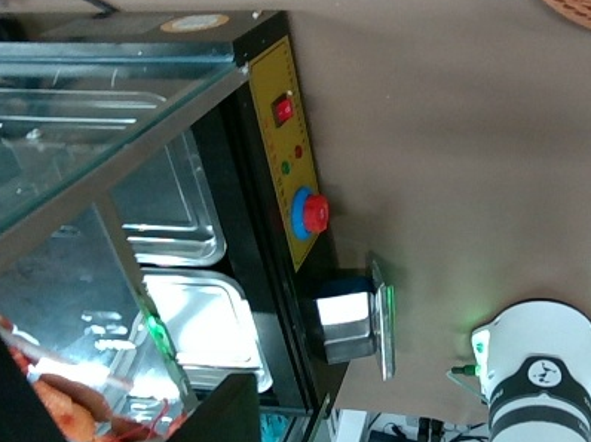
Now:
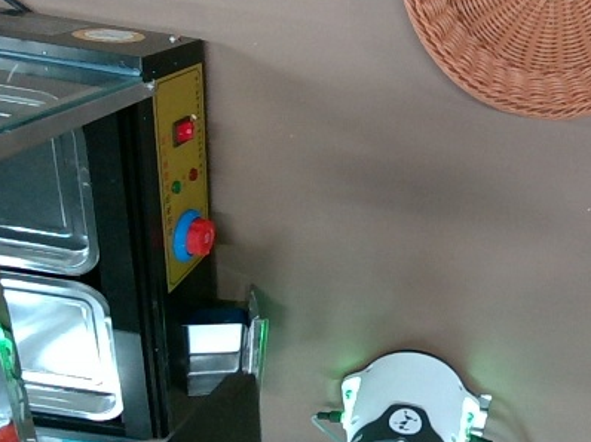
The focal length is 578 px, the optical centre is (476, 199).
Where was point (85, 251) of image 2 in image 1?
[212, 241]
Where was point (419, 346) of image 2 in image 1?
[545, 294]
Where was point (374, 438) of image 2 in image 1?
[516, 392]
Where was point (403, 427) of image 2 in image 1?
[543, 380]
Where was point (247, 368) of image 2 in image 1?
[378, 332]
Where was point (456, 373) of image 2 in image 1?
[586, 316]
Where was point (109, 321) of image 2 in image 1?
[246, 304]
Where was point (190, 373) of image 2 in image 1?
[326, 341]
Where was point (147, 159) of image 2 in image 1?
[255, 145]
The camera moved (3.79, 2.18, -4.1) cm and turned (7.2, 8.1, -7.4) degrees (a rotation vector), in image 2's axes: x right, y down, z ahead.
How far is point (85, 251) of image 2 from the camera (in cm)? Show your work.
Match in image 1: (212, 241)
Lens distortion: small
Corrected for the turn = (212, 241) rotated by (-7.2, -8.1, 7.4) degrees = (92, 278)
Parallax in y = 278 - 251 = 27 px
Pixels from centre = 278 - 199 = 79 px
Depth = (focal length * move down - pixels from centre * move ahead) / parallax = (578 * 2.18 - 79 * (-4.1)) / 27 = (1260.04 - (-323.9)) / 27 = 1583.94 / 27 = 58.7 cm
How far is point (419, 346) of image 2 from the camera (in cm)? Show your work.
Match in image 1: (545, 294)
Lens distortion: small
Corrected for the turn = (545, 294) rotated by (-7.2, -8.1, 7.4) degrees = (446, 373)
Parallax in x = 446 - 419 = 27 px
Pixels from centre = 446 - 476 = -30 px
Depth = (focal length * move right - pixels from centre * move ahead) / parallax = (578 * 3.79 - (-30) * (-4.1)) / 27 = (2190.62 - 123) / 27 = 2067.62 / 27 = 76.6 cm
